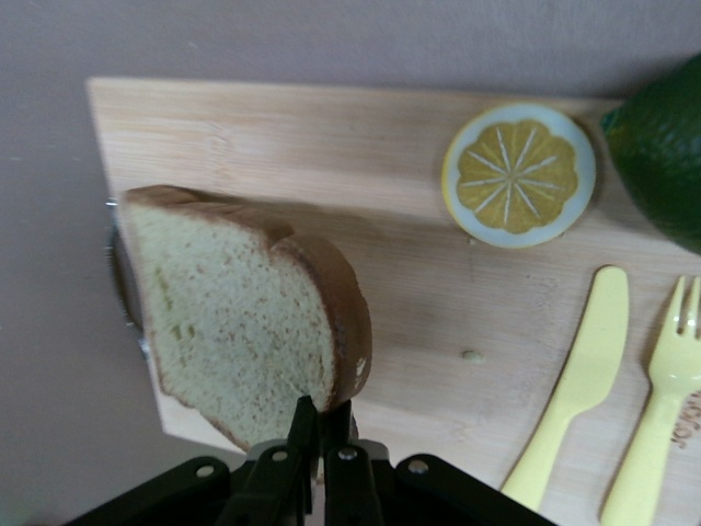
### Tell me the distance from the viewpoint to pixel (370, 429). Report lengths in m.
The camera is 0.254 m from pixel (370, 429).

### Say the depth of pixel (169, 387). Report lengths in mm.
It's roughly 219 mm from the lens.

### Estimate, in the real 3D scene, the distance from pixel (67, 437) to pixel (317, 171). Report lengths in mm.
About 341 mm apart.

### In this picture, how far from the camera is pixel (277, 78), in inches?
Depth: 7.5 in.

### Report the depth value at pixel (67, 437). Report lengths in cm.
About 36.0 cm.

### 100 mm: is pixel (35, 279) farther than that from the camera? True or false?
True.

